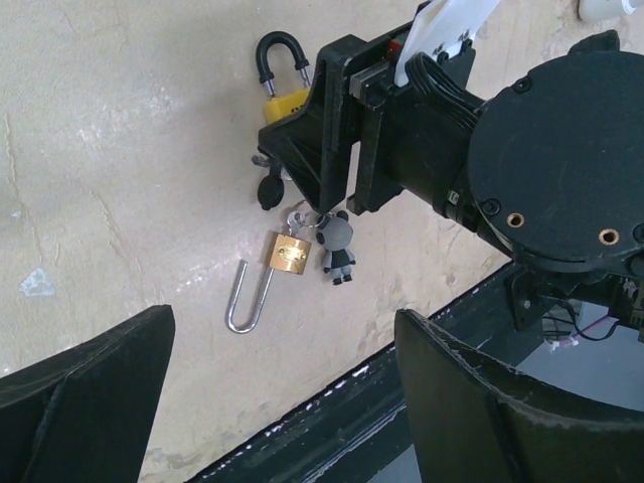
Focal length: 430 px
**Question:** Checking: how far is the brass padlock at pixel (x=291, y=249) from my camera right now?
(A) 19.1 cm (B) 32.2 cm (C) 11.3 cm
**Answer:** B

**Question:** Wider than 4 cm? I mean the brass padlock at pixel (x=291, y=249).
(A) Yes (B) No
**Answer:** B

